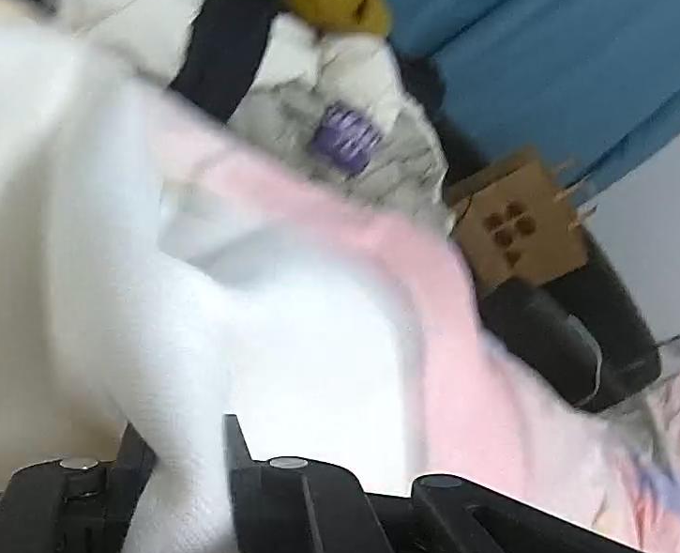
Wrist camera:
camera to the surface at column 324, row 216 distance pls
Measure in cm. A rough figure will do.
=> 52
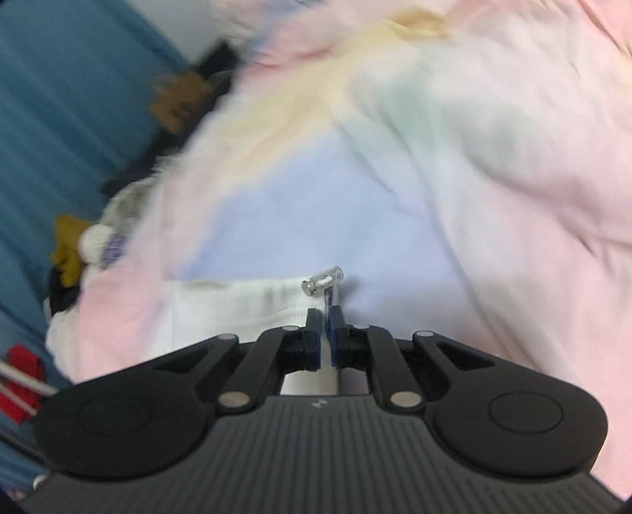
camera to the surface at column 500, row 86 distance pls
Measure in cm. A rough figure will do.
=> 18
